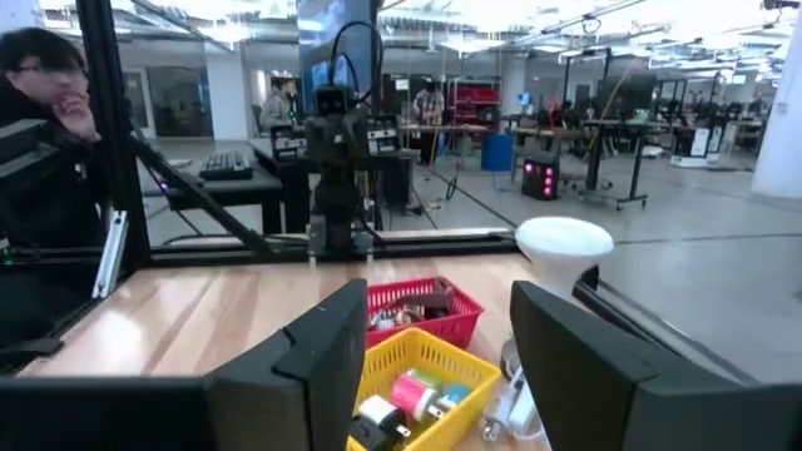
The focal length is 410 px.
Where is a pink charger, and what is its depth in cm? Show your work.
Location: (414, 396)
Opposite edges: (409, 413), (427, 386)
Size in pixels = sqrt((427 - 409)^2 + (413 - 386)^2) = 32 px
True size ≈ 2.8 cm
Distance from the camera = focal length * true size / size in pixels = 410 * 2.8 / 32 = 35.9 cm
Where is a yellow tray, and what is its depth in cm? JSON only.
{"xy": [414, 350], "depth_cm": 43.9}
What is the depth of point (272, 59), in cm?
419.4
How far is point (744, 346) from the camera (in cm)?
216.8
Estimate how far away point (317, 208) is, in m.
0.761
